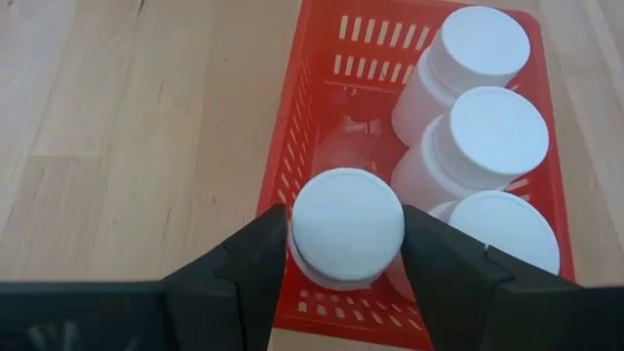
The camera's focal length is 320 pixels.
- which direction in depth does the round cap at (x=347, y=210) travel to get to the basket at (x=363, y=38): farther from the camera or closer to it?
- Farther.
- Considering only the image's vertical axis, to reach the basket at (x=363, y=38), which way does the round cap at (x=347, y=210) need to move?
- Up.
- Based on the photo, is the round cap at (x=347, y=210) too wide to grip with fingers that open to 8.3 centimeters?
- Nope.
